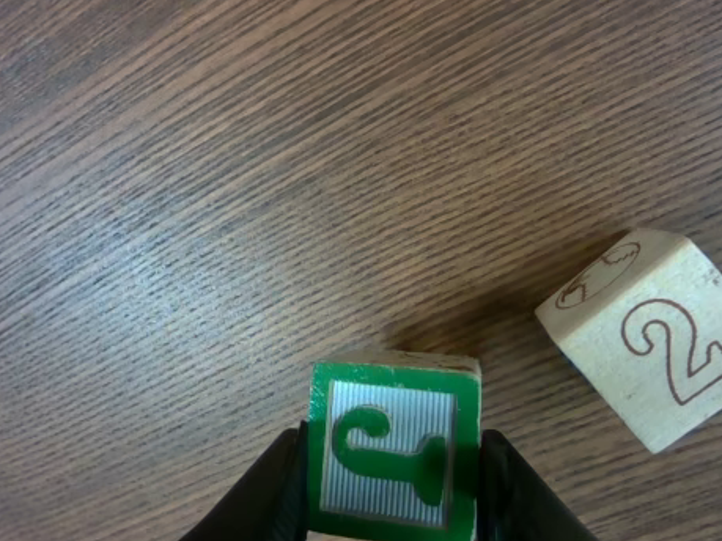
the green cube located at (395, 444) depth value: 84 mm.
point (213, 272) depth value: 138 mm.
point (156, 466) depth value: 149 mm.
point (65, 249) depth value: 146 mm.
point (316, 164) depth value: 128 mm.
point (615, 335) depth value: 91 mm.
